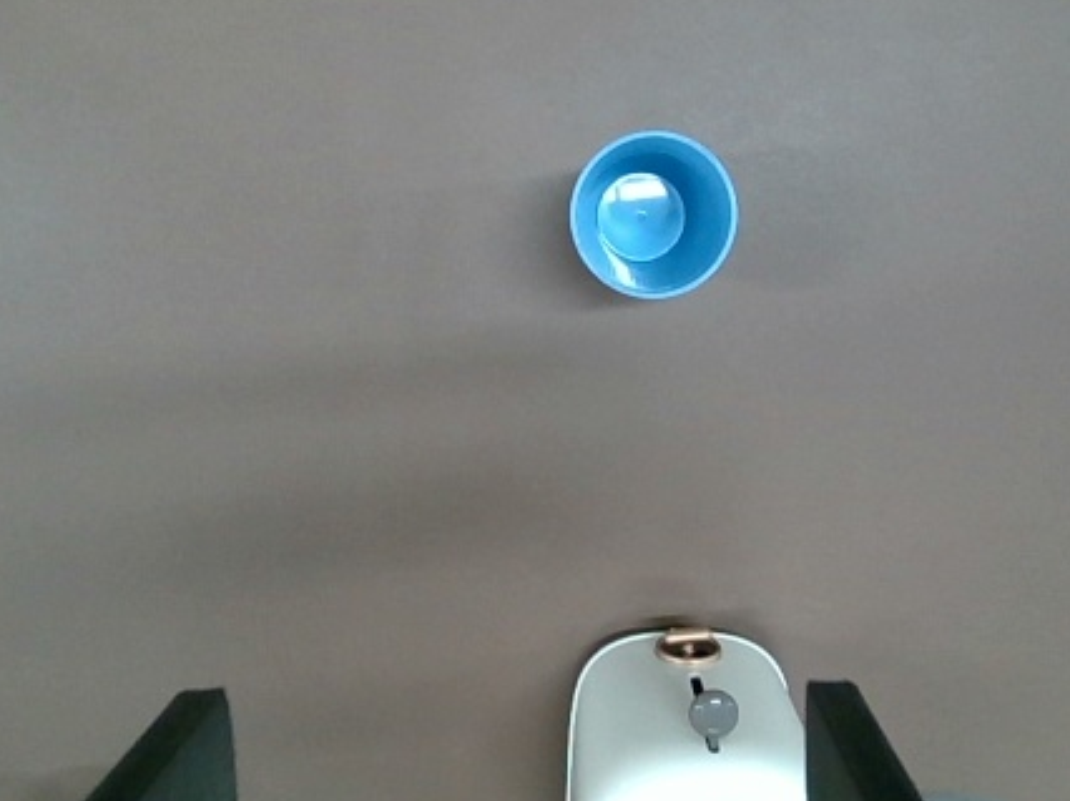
Any idea how wide the blue cup located at (654, 199) is? Answer: From the image, the width of the blue cup located at (654, 199) is estimated at 9.4 cm.
So how far away from us is the blue cup located at (654, 199) in this picture? Answer: The image puts the blue cup located at (654, 199) at a depth of 58.5 cm.
